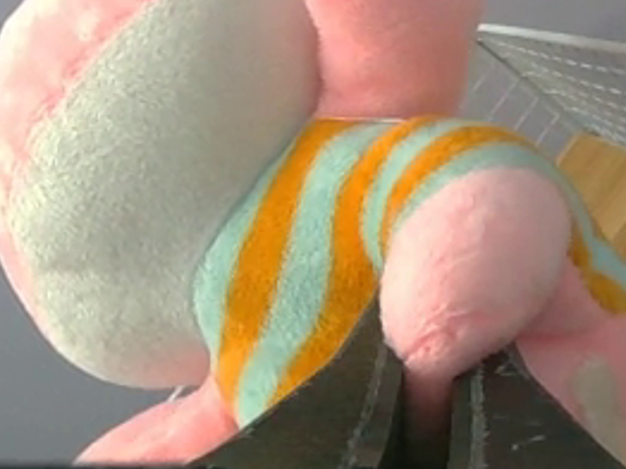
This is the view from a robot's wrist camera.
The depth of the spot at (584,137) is 39 centimetres.
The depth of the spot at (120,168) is 16 centimetres.
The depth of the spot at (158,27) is 16 centimetres.
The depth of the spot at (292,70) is 16 centimetres.
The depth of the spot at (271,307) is 16 centimetres.
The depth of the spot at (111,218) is 17 centimetres.
